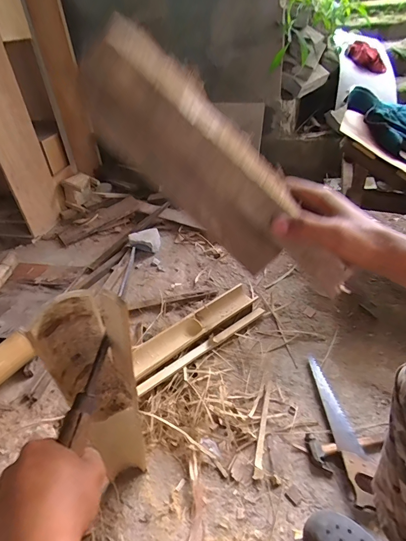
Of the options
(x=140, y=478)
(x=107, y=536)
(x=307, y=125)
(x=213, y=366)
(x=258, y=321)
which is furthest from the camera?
(x=307, y=125)

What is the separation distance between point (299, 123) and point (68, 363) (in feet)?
6.15

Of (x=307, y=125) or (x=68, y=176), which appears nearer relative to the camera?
(x=68, y=176)

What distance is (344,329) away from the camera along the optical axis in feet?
3.66

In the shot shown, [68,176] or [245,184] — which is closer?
[245,184]

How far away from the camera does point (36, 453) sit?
0.908 feet

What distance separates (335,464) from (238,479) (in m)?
0.23

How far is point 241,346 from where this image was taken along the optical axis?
1080 mm

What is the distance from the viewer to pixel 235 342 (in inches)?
42.88

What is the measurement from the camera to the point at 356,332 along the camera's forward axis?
3.620ft

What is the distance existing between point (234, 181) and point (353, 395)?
34.25 inches

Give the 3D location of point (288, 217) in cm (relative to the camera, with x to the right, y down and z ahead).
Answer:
(7.7, -4.8, 30.2)

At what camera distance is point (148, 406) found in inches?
35.99

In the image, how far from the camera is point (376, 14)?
207.8cm

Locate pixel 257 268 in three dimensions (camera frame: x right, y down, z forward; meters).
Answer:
(0.055, -0.002, 0.340)

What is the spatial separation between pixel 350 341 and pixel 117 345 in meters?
0.91

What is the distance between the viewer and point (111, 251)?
1442 millimetres

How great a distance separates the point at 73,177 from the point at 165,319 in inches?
38.83

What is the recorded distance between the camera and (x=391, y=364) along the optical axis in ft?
3.34

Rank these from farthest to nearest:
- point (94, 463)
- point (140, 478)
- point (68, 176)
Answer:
1. point (68, 176)
2. point (140, 478)
3. point (94, 463)

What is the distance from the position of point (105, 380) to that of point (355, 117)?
107.3cm

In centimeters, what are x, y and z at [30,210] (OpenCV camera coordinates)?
(-80.3, -27.9, 155.6)

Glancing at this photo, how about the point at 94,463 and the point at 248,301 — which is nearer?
the point at 94,463
